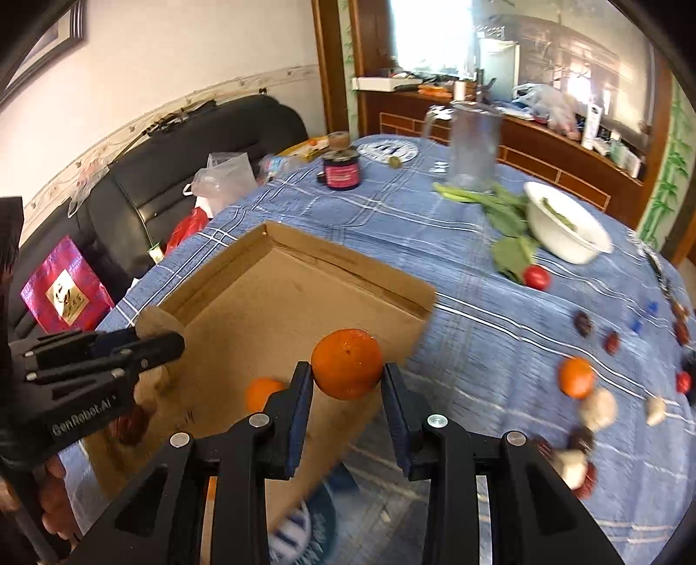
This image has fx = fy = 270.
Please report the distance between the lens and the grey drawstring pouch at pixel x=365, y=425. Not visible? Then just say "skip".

skip

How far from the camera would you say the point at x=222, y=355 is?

Approximately 0.214 m.

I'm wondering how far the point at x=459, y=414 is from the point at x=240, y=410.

About 0.164 m, straight-line.

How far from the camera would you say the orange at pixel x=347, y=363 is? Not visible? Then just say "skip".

Somewhere near 0.106 m.

